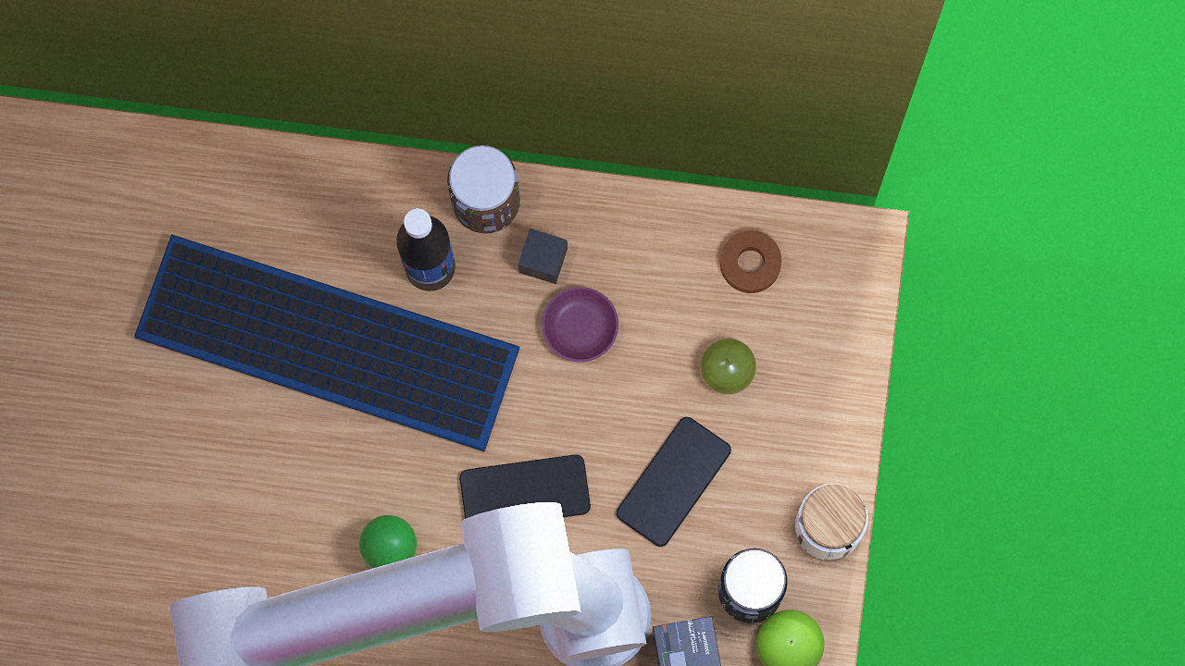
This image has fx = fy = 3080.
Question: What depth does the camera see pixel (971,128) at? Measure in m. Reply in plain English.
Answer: Measured from the camera, pixel (971,128) is 4.65 m away.

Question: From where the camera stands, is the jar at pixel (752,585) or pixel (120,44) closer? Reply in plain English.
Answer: Between the jar at pixel (752,585) and pixel (120,44), the lens is nearest to the jar at pixel (752,585).

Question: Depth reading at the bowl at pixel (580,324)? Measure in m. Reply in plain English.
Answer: From the viewpoint of this photo, the bowl at pixel (580,324) is 3.63 m away.

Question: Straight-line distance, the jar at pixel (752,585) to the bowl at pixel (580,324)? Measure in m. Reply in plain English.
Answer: The straight-line distance between the jar at pixel (752,585) and the bowl at pixel (580,324) is 0.39 m.

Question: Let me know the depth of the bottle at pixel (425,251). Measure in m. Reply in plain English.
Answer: The distance from the camera to the bottle at pixel (425,251) is 3.48 m.

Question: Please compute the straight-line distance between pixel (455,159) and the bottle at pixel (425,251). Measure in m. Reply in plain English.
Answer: distance from pixel (455,159) to the bottle at pixel (425,251) is roughly 0.13 m

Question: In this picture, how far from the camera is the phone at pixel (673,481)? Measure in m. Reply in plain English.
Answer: The phone at pixel (673,481) lies at roughly 3.58 m from the camera.

